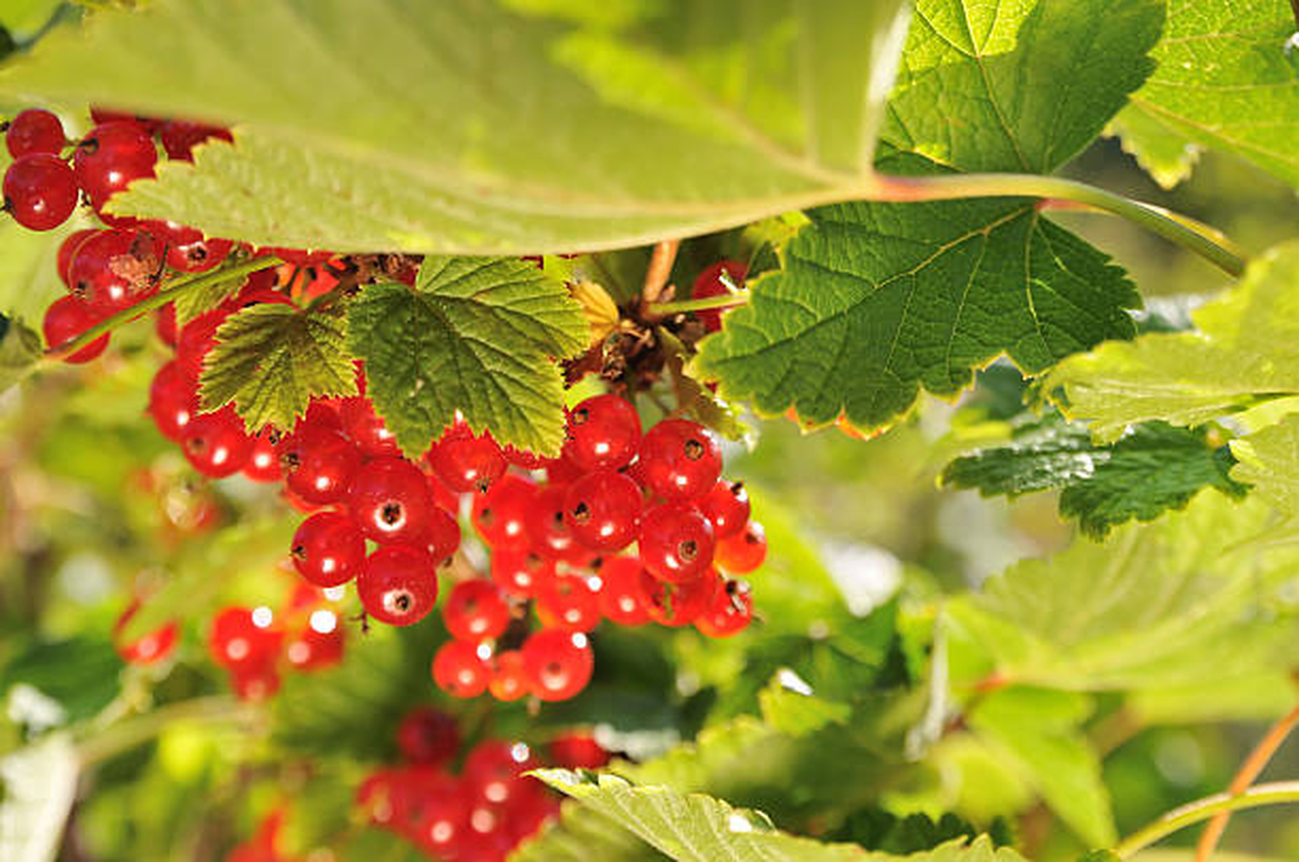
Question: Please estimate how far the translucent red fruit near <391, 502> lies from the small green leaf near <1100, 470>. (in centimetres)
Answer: 7.5

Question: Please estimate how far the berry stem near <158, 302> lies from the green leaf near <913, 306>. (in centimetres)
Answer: 7.6

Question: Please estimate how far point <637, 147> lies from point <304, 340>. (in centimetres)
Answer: 4.8

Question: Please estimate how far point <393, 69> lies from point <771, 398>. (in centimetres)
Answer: 5.4

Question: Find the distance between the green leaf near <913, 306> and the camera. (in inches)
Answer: 6.9

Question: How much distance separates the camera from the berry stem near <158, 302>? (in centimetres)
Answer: 17.1

